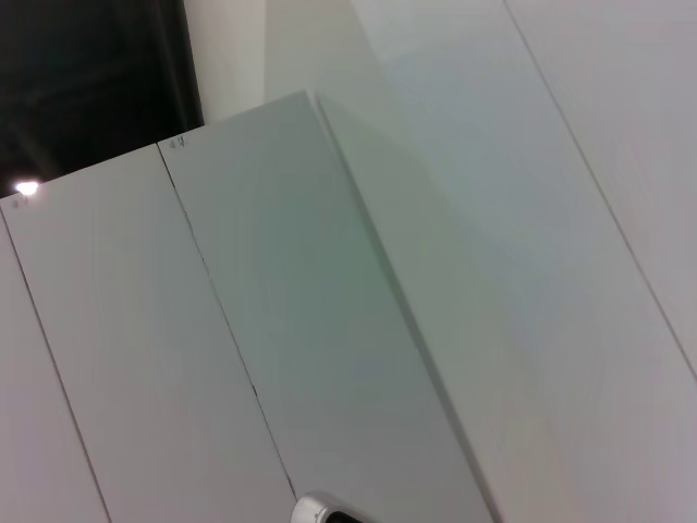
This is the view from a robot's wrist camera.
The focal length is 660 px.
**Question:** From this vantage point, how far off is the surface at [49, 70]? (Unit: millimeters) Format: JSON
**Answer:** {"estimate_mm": 3838}

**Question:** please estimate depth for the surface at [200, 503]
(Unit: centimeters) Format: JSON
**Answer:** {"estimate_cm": 138.2}

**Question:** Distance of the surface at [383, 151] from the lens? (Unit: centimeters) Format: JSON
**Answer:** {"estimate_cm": 118.6}

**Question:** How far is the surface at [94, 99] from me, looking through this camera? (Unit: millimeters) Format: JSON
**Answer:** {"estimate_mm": 4102}

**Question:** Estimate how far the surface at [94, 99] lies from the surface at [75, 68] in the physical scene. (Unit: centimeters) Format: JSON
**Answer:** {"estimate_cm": 25.3}

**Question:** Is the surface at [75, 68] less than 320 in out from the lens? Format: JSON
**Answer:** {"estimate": true}

